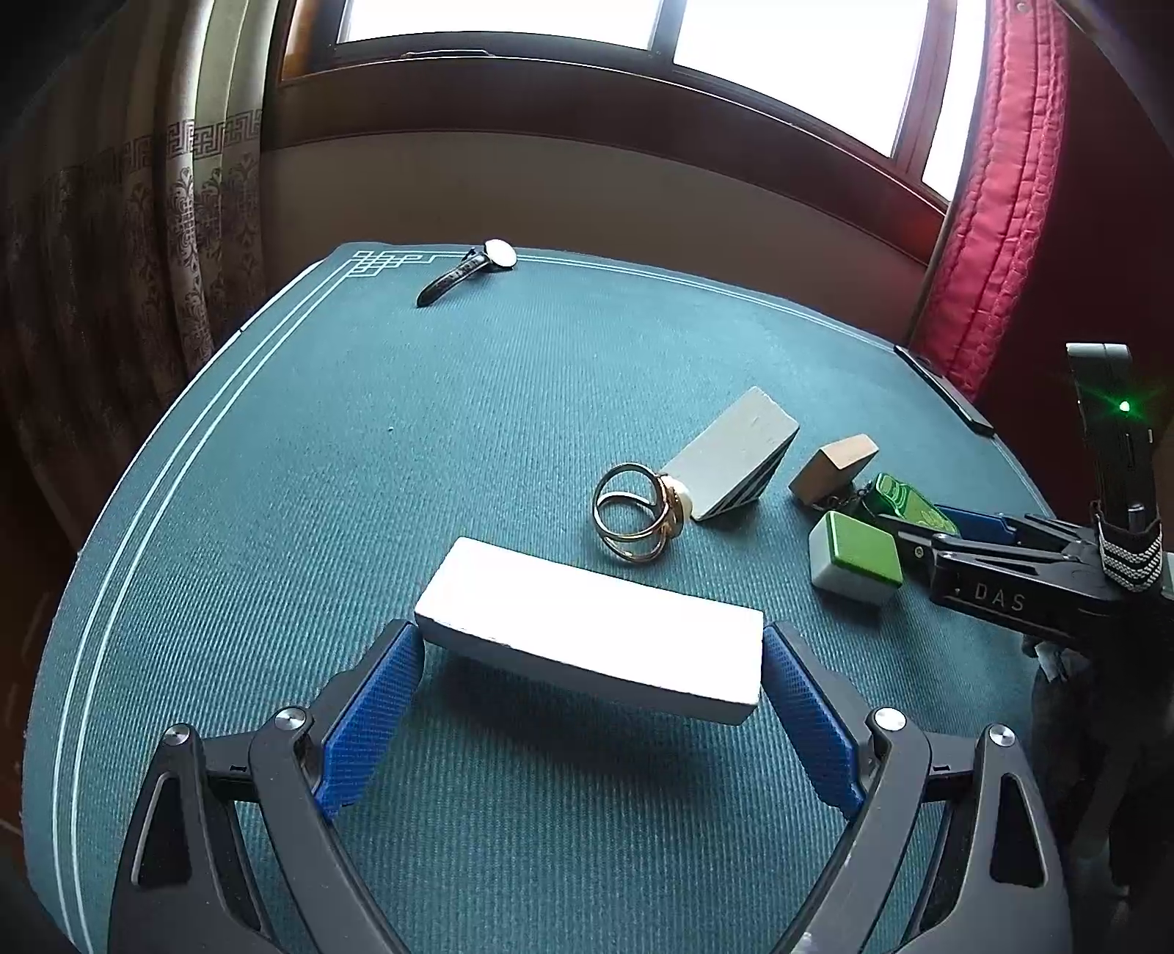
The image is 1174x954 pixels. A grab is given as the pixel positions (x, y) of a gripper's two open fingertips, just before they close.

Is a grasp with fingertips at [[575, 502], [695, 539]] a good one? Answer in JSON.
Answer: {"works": true}

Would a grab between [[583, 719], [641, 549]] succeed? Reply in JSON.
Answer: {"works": false, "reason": "finger_hits_object"}

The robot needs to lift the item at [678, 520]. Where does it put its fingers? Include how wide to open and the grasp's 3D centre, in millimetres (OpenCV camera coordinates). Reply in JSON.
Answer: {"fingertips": [[563, 495], [704, 552]], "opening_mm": 57, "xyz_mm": [17, 10, 167]}

